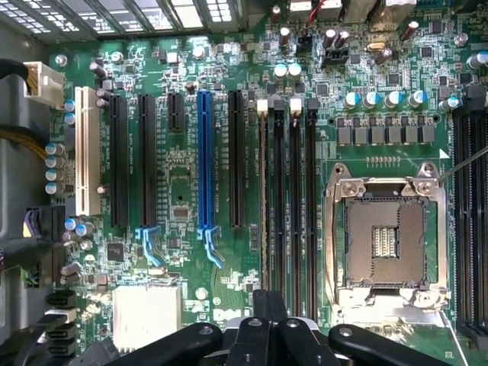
* **the silver processor socket width across:** 8 cm
* **depth reading for the silver processor socket:** 19 cm
